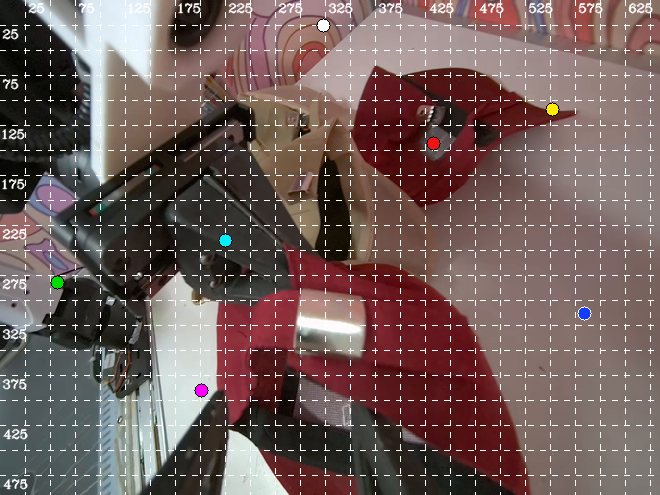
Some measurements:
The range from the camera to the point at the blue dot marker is 10.8 inches.
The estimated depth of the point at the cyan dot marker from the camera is 4.0 inches.
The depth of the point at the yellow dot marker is 14.6 inches.
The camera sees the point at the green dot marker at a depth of 13.6 inches.
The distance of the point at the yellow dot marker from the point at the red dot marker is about 5.2 inches.
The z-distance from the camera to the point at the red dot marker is 15.1 inches.
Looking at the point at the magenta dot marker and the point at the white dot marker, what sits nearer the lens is the point at the magenta dot marker.
